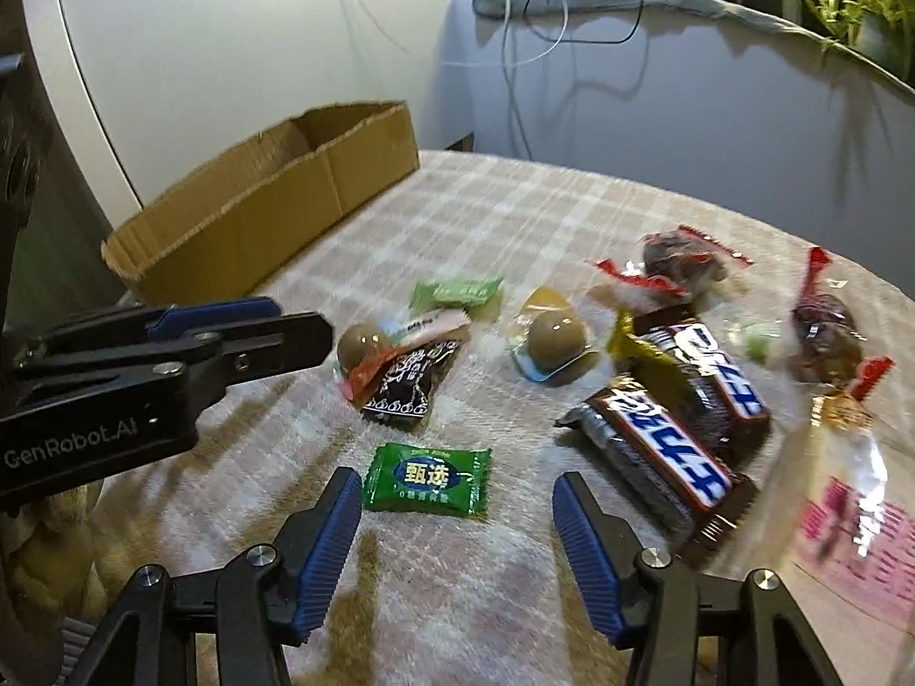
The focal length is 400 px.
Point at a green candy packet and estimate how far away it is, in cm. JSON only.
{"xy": [405, 477], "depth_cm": 14.1}
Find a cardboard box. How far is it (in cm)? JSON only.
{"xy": [242, 214], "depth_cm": 20.6}
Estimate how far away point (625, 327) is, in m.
0.151
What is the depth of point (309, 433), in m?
0.166
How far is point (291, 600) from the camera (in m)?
0.061
